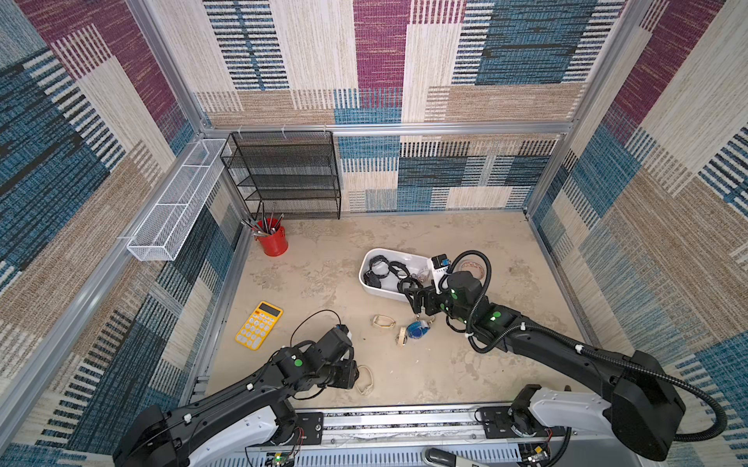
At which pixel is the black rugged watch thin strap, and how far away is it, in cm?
(379, 265), 106.9 cm
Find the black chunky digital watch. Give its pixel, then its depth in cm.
(371, 279), 96.2 cm
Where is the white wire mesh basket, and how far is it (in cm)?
(205, 162), 91.6 cm
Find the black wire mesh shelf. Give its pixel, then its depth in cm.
(288, 174), 112.1 cm
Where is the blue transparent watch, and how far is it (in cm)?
(416, 329), 85.4 cm
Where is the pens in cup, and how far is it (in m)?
(263, 228), 1.067 m
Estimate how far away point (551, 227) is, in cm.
112.9
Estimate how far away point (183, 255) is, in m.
0.868
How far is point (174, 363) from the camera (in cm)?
82.3
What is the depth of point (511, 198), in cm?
123.2
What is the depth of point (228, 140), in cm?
91.8
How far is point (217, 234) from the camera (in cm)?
105.4
